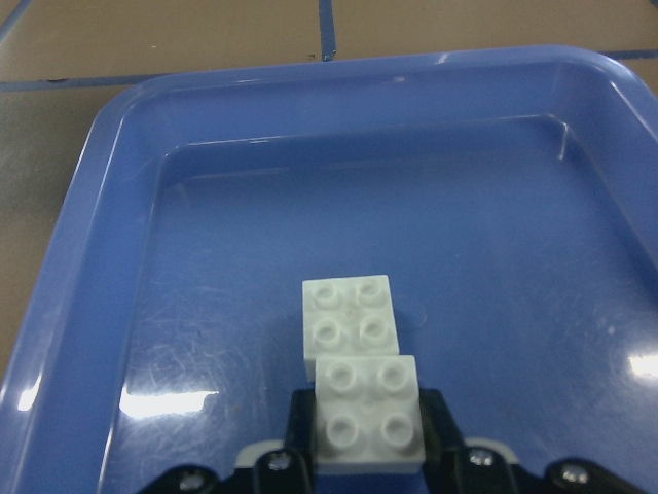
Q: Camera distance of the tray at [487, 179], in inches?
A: 9.3 in
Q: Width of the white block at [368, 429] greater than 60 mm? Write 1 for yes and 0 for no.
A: 0
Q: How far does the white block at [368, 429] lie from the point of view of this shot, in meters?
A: 0.143 m
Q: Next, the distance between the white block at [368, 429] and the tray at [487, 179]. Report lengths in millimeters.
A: 144 mm
